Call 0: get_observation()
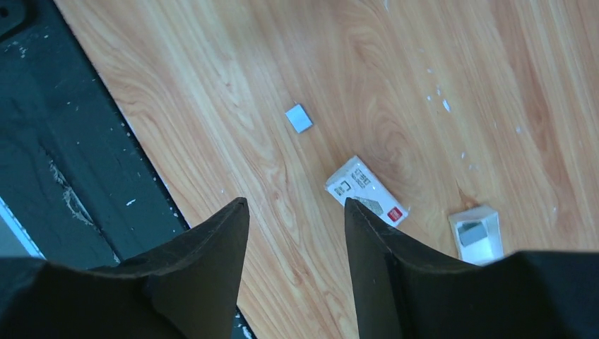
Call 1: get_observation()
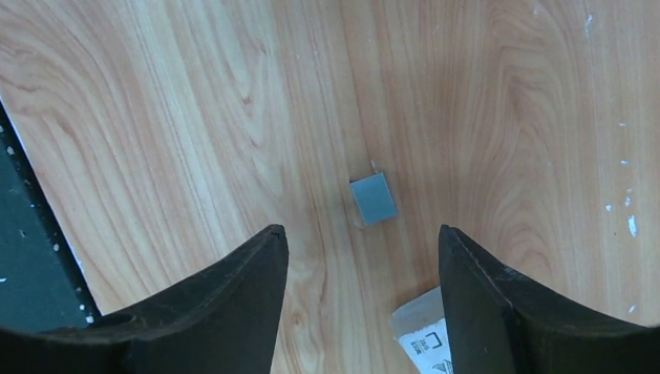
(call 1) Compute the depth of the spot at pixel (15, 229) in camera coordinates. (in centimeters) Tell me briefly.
17.1 cm.
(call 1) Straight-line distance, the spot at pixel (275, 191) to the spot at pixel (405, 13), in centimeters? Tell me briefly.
Estimated: 7.6 cm.
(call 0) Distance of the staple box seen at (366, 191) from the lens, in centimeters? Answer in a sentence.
I'd estimate 20.7 cm.
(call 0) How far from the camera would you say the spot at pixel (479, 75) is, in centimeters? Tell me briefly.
Somewhere near 20.3 cm.
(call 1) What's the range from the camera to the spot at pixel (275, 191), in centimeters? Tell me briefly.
Roughly 16.6 cm from the viewpoint.
